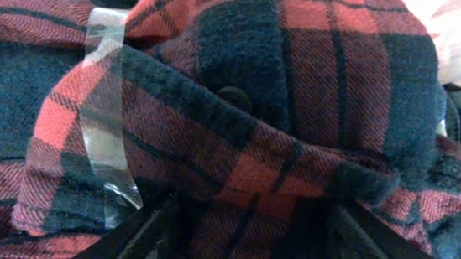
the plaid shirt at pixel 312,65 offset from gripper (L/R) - Right: 2.0 cm.
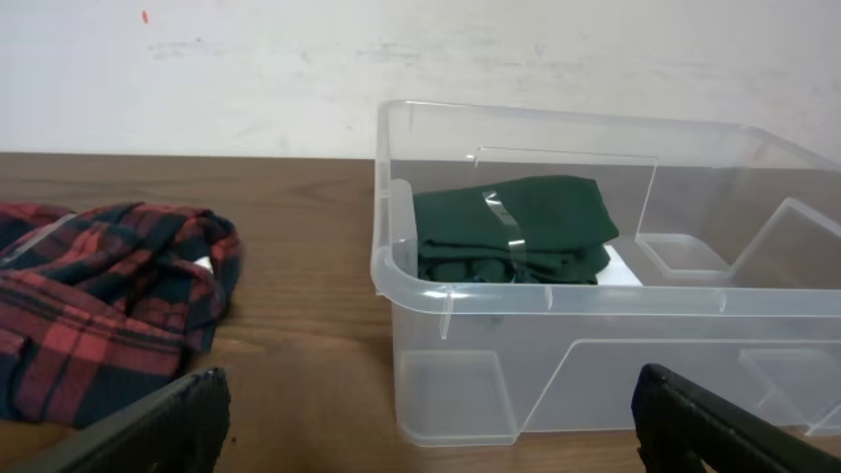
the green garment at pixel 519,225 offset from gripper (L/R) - Right: 8.2 cm.
